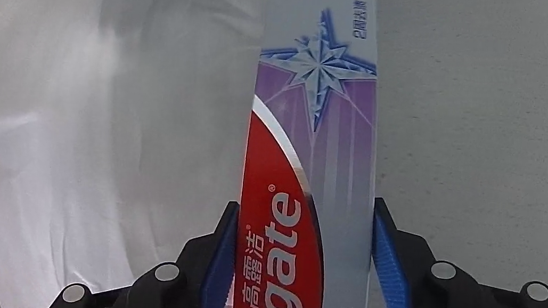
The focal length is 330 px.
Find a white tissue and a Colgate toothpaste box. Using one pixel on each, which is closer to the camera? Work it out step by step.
White tissue: pixel (72, 82), depth ~ 17.2 cm
Colgate toothpaste box: pixel (312, 168), depth ~ 10.9 cm
Compare the depths: 10.9 < 17.2
Closer to the camera: Colgate toothpaste box
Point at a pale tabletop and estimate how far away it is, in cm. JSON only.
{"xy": [525, 104], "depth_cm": 15.4}
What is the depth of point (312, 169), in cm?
10.9
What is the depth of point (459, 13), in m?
0.166
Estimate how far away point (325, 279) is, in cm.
9.8
